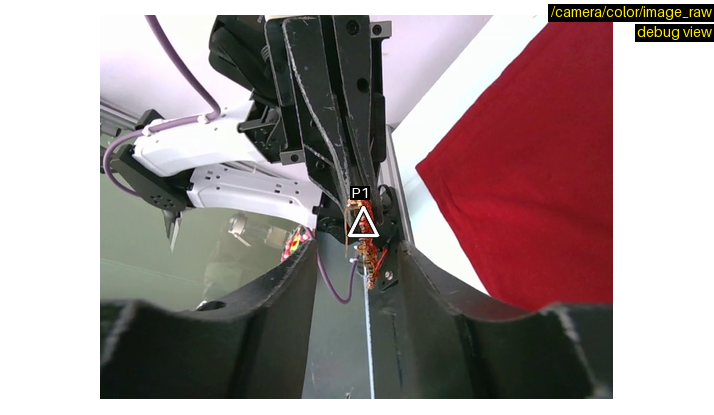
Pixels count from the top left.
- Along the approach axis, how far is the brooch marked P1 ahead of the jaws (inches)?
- roughly 0.9 inches
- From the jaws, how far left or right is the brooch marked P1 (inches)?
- 0.1 inches to the right
